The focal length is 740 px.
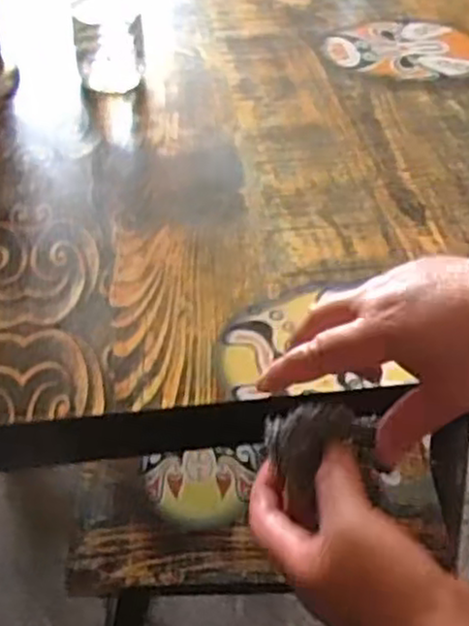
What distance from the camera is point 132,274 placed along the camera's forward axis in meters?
0.485

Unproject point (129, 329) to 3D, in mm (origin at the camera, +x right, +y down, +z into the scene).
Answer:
(-65, 10, 453)

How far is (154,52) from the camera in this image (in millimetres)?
683

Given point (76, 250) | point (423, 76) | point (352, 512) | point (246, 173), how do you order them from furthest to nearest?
1. point (423, 76)
2. point (246, 173)
3. point (76, 250)
4. point (352, 512)

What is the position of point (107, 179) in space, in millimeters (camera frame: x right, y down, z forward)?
(-98, -103, 557)

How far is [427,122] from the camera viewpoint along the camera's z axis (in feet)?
2.051

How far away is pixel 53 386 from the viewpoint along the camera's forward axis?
1.381 feet

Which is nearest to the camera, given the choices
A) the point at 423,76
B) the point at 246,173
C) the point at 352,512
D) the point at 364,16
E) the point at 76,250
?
the point at 352,512

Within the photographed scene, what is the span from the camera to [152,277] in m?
0.484

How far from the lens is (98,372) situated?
430 millimetres

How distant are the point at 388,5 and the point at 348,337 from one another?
0.564 metres

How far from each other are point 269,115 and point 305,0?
239mm

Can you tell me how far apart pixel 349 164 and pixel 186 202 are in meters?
0.136

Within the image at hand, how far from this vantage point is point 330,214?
53.6 cm

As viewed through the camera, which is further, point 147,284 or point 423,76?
point 423,76

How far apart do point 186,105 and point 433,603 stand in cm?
45.6

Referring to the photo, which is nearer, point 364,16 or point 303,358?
point 303,358

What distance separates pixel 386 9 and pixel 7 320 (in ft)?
1.807

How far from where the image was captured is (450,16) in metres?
0.772

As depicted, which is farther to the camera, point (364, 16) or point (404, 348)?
point (364, 16)

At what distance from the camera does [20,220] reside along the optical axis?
515mm

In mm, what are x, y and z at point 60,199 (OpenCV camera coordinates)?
(-128, -84, 535)

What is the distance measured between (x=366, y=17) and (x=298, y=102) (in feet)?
0.614
